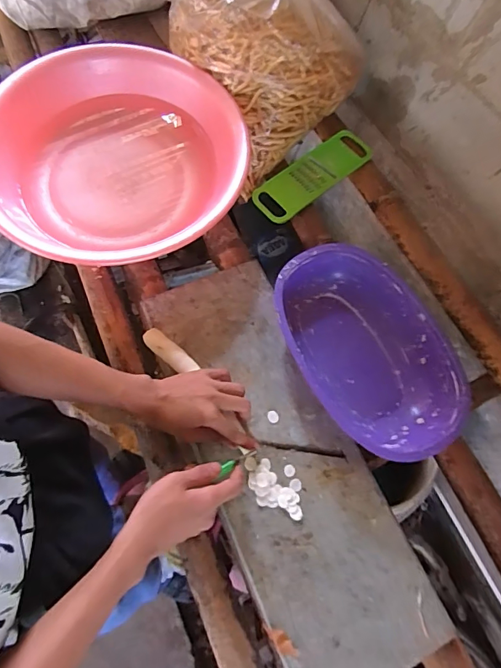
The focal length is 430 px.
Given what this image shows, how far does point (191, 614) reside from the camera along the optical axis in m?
1.363

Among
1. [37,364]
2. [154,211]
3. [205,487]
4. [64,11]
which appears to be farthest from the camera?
[64,11]

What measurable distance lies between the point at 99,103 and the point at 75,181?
16.6 centimetres

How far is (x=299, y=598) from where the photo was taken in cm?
58.0

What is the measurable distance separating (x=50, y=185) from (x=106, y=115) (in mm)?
176

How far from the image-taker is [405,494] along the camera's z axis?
92.1 cm

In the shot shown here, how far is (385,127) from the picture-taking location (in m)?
0.868

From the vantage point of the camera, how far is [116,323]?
633mm

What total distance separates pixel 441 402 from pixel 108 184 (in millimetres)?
602

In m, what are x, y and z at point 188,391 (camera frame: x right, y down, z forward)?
(-0.083, 0.067, 0.564)

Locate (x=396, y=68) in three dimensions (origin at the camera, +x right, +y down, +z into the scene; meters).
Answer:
(0.274, -0.507, 0.784)

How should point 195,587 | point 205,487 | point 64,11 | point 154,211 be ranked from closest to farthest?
point 205,487 → point 195,587 → point 154,211 → point 64,11

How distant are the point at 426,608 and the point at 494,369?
1.157 feet

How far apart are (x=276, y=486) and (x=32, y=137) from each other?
0.677 m

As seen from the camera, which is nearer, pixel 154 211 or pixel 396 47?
pixel 154 211

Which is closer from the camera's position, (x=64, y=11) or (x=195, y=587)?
(x=195, y=587)

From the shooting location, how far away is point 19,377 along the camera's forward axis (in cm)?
45.4

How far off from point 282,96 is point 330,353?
0.420 m

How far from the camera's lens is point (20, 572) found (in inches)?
15.42

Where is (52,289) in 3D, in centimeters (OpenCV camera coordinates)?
(-73.8, -17.4, 150.5)

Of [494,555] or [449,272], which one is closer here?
[494,555]

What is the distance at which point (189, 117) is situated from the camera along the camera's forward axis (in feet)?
2.316

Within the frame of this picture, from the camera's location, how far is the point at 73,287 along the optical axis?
1.520 metres
